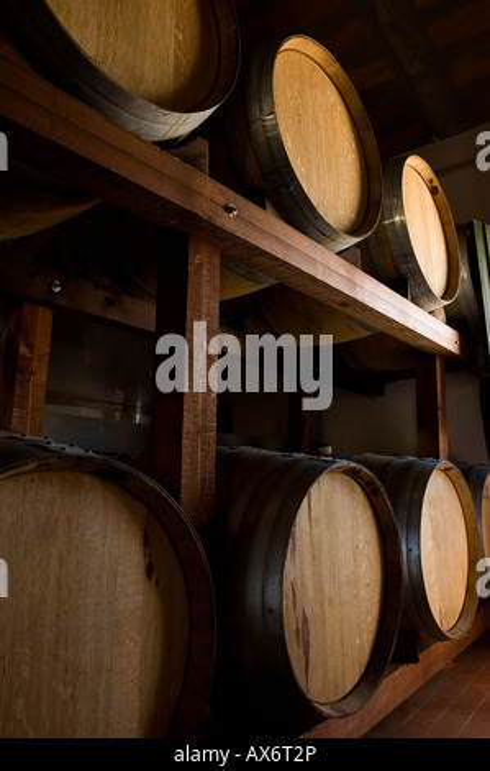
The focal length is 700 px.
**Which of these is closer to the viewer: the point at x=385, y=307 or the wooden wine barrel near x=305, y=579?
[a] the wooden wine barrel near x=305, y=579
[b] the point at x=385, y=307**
[a]

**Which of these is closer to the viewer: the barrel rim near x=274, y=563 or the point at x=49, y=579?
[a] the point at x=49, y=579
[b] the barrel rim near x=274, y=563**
[a]

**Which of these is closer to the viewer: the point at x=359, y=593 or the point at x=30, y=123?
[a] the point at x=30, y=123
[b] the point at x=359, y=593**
[a]

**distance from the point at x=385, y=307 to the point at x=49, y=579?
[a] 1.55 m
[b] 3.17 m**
[a]

